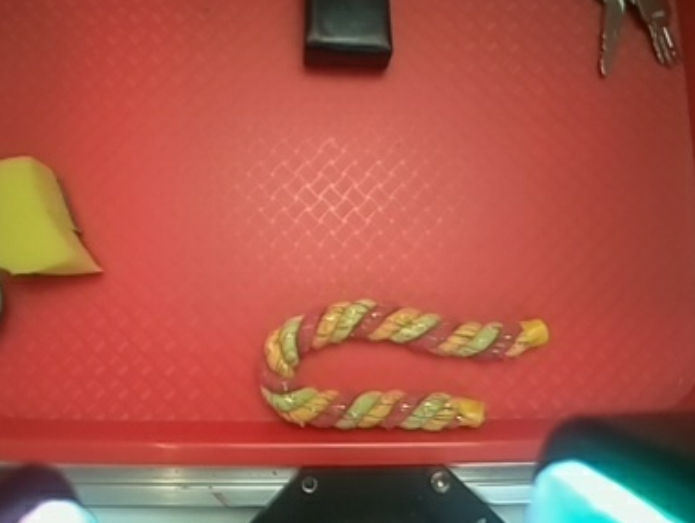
Input: Tell me the distance between the camera and point (617,162).
A: 12.3 inches B: 6.7 inches
Output: A: 12.3 inches
Input: Estimate depth: point (33,219).
A: 10.9 inches B: 7.1 inches C: 4.6 inches
Output: A: 10.9 inches
Input: Guess how far point (132,432) is from the lens.
A: 5.5 inches B: 10.8 inches
Output: B: 10.8 inches
Input: Say the depth of point (191,388).
A: 18.8 inches B: 11.2 inches
Output: B: 11.2 inches
Input: depth from camera for point (171,472)
A: 49.8 inches B: 23.5 inches C: 105.7 inches D: 11.1 inches
Output: D: 11.1 inches
Input: Determine whether point (24,353) is positioned at a distance of less than 6 inches from the camera.
A: Yes B: No
Output: B: No
Input: Estimate how far from the lens point (341,399) is.
A: 2.2 inches B: 3.8 inches C: 11.1 inches D: 6.5 inches
Output: C: 11.1 inches
